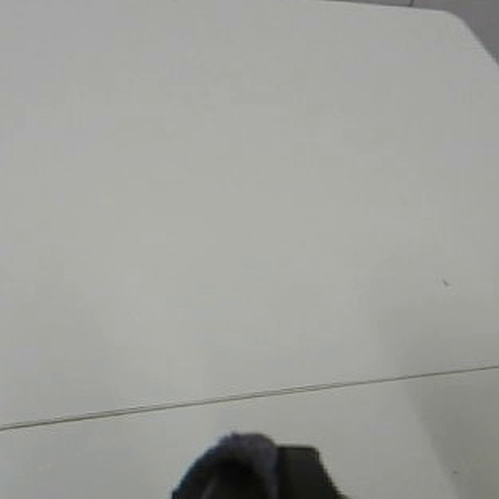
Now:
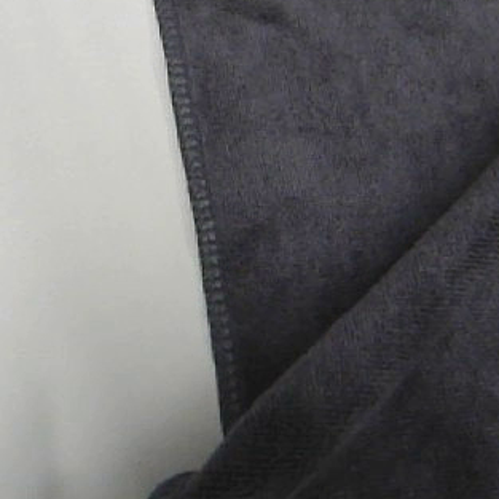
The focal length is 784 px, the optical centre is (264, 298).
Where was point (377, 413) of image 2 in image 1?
out of view
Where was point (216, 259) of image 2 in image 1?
out of view
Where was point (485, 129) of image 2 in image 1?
out of view
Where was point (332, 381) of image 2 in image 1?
out of view
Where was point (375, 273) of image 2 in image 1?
out of view
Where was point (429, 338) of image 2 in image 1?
out of view
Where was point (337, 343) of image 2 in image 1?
out of view
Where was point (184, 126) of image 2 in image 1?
out of view
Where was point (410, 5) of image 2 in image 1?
out of view
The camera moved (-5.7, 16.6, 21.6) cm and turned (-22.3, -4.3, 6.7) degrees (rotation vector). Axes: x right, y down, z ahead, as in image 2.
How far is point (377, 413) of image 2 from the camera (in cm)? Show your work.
In image 1: out of view, so can't triangulate
Estimated depth: about 20.4 cm
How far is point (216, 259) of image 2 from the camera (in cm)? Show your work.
In image 1: out of view, so can't triangulate
Estimated depth: about 21.9 cm
